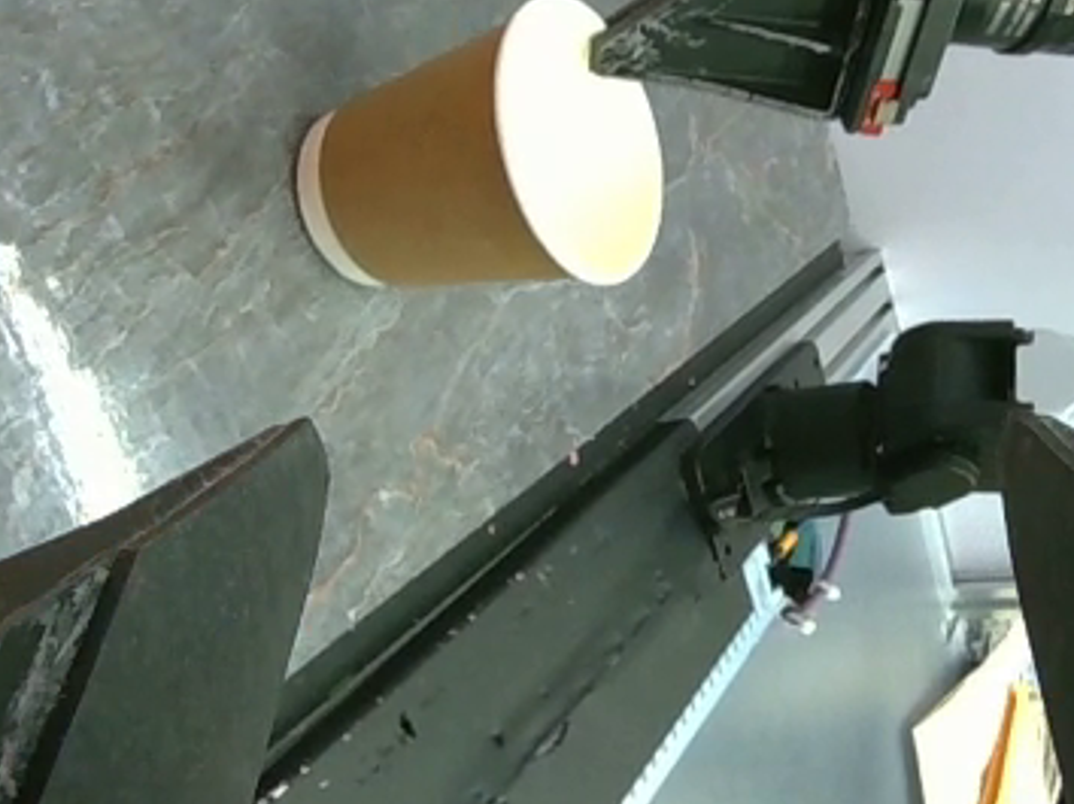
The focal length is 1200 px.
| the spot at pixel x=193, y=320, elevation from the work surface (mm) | 0 |
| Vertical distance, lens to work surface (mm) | 272 |
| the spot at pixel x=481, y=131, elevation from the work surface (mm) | 87 |
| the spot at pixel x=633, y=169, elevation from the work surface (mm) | 93 |
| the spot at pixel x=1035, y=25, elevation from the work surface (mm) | 219 |
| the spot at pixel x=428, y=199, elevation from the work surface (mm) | 61 |
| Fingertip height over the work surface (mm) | 201 |
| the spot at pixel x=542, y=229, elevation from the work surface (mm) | 94 |
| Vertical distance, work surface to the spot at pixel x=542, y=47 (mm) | 92 |
